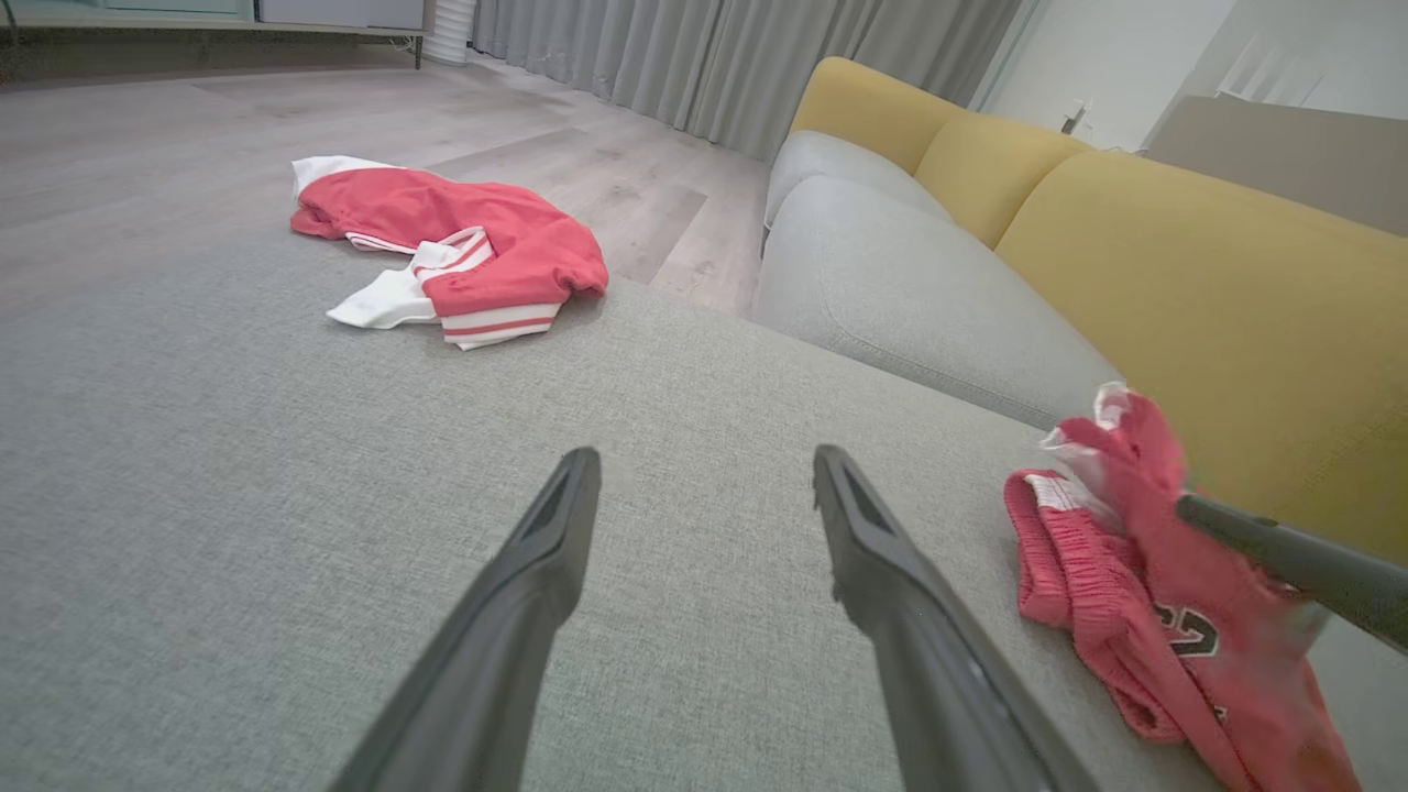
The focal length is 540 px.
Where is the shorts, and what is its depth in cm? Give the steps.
Location: (1155, 573)
Endpoints: (1104, 684), (1260, 570)
Size in pixels = √((1260 - 1104)² + (684 - 570)²) = 193 px
Actual size ≈ 7.8 cm
Distance from the camera = focal length × actual size / size in pixels = 540 × 7.8 / 193 = 21.8 cm
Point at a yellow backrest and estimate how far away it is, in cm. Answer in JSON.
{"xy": [1210, 276], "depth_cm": 80.7}
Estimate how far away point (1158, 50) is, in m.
1.58
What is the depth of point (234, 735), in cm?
14.0
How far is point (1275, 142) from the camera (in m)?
1.12
